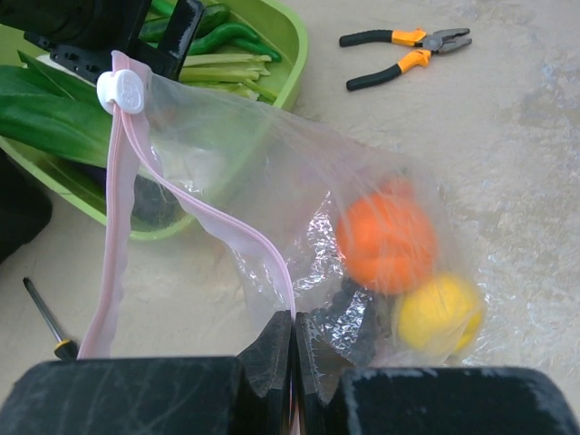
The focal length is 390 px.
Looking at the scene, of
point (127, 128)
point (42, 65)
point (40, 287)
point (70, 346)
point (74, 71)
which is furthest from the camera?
point (40, 287)

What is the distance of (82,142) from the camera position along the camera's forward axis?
375 mm

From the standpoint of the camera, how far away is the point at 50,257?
0.47 m

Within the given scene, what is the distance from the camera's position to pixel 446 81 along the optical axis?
0.42m

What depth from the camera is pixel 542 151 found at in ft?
1.27

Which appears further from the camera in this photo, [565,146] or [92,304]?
[92,304]

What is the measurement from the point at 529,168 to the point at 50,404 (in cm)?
44.3

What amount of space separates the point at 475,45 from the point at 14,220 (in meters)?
0.54

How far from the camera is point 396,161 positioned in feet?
1.32

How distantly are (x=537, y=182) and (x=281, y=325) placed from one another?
1.203ft

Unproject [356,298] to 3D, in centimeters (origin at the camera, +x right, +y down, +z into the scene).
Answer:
(5.3, 6.4, 30.8)

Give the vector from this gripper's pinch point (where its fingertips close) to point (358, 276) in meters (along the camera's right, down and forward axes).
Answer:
(0.052, 0.008, 0.159)

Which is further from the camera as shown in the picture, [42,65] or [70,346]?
[70,346]

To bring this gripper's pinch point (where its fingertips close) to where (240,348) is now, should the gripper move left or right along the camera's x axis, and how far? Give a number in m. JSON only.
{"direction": "left", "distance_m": 0.051}

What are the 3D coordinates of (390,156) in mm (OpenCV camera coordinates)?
(105, -64, 409)

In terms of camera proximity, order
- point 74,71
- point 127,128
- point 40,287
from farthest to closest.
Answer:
point 40,287 > point 74,71 > point 127,128

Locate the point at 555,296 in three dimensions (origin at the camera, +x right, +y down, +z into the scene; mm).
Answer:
(245, 73, 353)

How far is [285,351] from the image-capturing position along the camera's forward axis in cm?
9.8

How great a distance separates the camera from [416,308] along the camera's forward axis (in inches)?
12.12

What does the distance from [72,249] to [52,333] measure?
0.312 feet

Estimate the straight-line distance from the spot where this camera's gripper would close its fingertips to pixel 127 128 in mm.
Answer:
94

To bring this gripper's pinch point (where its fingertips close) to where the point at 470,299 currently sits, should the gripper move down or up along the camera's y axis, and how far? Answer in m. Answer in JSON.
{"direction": "down", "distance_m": 0.028}

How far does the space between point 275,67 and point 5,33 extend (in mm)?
320

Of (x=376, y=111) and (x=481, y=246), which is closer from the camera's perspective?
(x=481, y=246)

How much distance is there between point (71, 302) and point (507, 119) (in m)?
0.52

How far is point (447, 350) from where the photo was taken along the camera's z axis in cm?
31.3

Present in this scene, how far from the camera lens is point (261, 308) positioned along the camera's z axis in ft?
1.31
